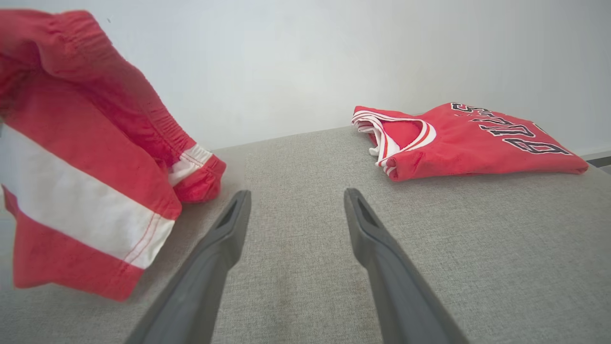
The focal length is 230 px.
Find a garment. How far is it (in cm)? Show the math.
Position in the image: (86, 190)
Edges: (112, 45), (112, 299)
Size in pixels = 299 − 45 = 254 px
True size ≈ 17.1 cm
Distance = focal length × true size ÷ size in pixels = 230 × 17.1 ÷ 254 = 15.5 cm
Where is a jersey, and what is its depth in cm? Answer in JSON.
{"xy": [463, 140], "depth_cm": 24.4}
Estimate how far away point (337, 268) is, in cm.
17.5
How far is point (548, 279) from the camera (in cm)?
14.6
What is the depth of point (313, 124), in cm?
55.8
